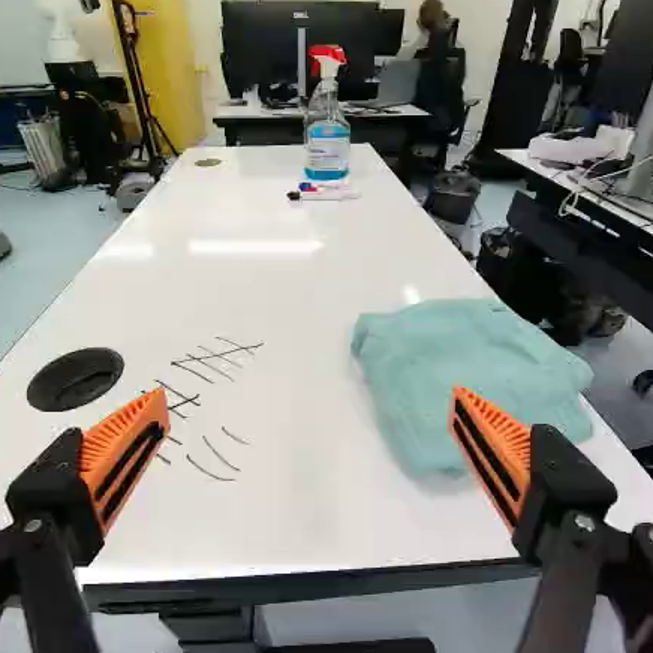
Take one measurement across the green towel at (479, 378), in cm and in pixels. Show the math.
Real span: about 19.0 cm
Edges: (373, 401), (578, 358)
Span in the image = sqrt((578 - 373)^2 + (401 - 358)^2) = 209 px
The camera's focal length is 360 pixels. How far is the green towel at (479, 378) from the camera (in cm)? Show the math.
Distance from the camera = focal length * real span / span in the image = 360 * 19.0 / 209 = 32.7 cm
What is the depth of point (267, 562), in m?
0.233
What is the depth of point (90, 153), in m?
3.124
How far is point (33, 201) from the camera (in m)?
3.004
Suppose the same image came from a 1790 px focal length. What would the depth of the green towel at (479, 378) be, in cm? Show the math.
Distance from the camera = focal length * real span / span in the image = 1790 * 19.0 / 209 = 162.7 cm
